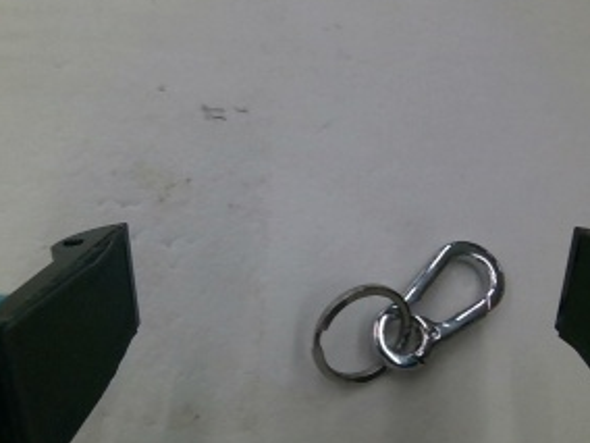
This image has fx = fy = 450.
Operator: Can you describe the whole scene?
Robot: The view looks at a plain whitish surface with a few dark scuffs and faint stains. A silver clip with a metal ring attached rests on it, toward the lower right. Dark gripper fingers come into view at the left and right edges.
Operator: Now find how far the snap clip located at (x=406, y=313) is from point (x=73, y=300).
Robot: 8.8 cm
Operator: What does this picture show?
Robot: A shiny metal clip joined to a round metal ring lies on a pale, slightly marked surface between two dark gripper fingers.
Operator: How far does the snap clip located at (x=406, y=313) lie from the point of view of this shot?
Robot: 12.7 cm
Operator: Camera-to-point (x=333, y=119) range?
Robot: 15.8 cm
